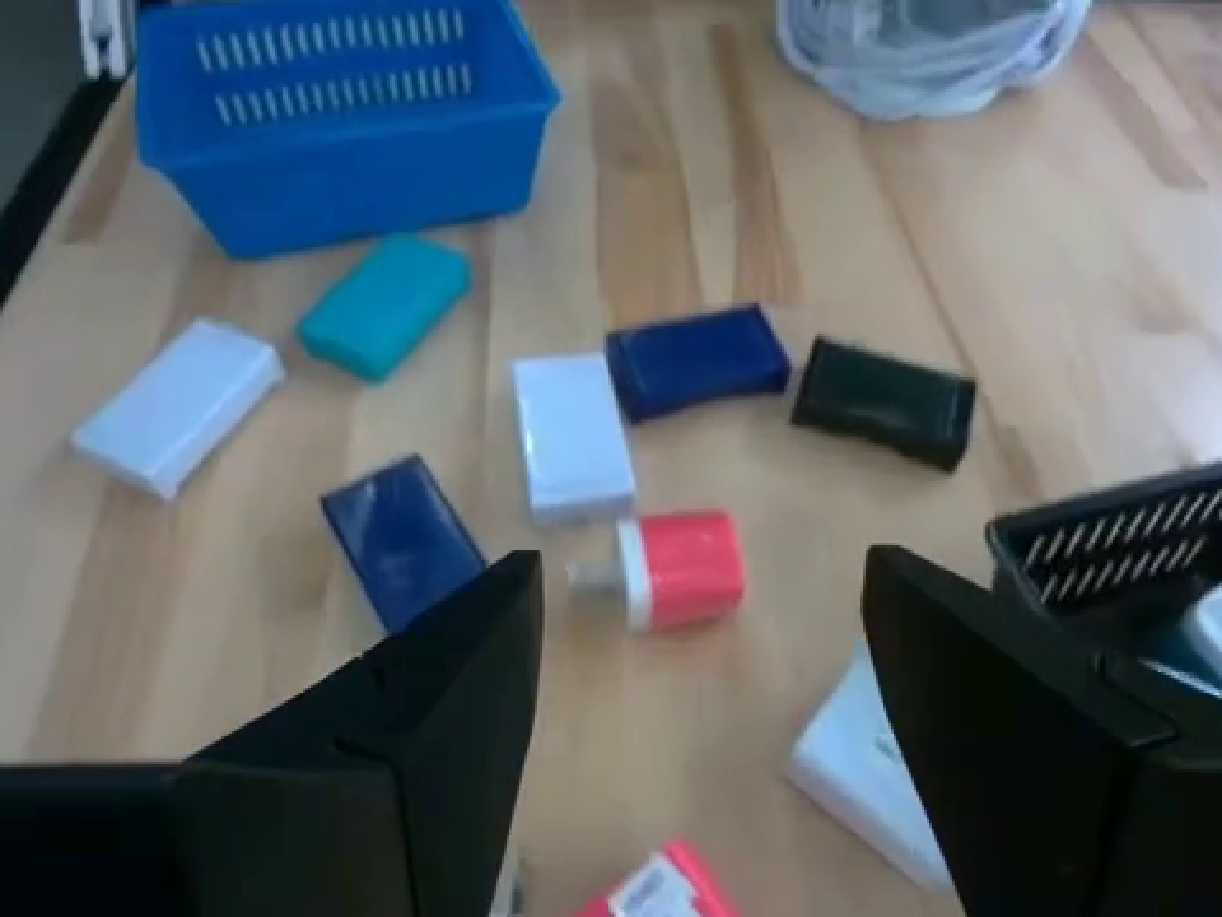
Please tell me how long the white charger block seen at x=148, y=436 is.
0.065 m
